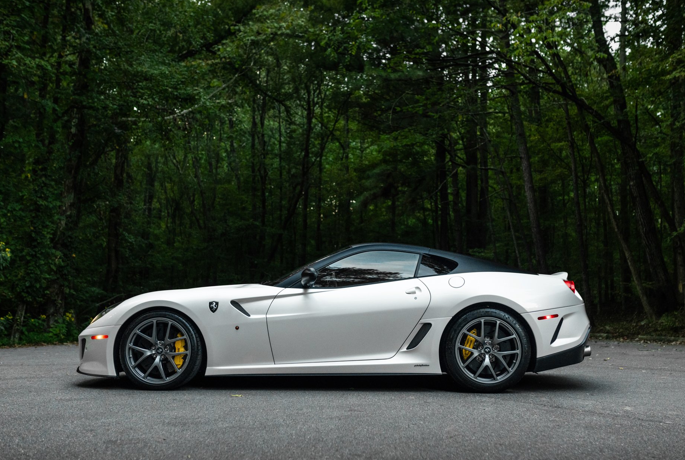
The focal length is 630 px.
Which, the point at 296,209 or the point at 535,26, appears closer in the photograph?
the point at 535,26

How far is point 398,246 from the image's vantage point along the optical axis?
5666mm

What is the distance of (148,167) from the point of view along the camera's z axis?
30.4 meters

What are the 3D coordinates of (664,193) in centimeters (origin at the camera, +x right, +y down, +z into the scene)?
(1319, -149, 2581)

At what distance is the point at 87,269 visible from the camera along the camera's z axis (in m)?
20.5

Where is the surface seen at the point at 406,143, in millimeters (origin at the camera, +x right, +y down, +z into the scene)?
(2027, -2732, 19860)

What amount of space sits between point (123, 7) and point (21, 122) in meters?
4.29

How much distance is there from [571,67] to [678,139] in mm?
4799

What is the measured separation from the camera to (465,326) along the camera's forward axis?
17.1 feet

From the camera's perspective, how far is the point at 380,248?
5.58 m

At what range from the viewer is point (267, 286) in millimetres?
5470

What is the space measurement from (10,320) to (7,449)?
32.8ft

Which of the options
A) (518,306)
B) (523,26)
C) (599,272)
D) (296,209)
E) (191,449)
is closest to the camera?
(191,449)

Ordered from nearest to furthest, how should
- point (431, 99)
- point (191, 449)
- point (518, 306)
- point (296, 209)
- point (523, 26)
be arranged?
point (191, 449)
point (518, 306)
point (523, 26)
point (431, 99)
point (296, 209)

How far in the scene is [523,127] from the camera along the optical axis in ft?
58.3

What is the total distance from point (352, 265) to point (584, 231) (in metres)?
20.6

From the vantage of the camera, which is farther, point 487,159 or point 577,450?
point 487,159

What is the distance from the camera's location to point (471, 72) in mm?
16501

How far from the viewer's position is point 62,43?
13388mm

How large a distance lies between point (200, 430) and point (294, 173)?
1030 inches

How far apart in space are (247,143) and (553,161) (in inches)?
674

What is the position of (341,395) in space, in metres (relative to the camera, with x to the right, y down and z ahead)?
(-0.01, 1.32, 5.03)

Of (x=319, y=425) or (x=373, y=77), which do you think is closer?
(x=319, y=425)
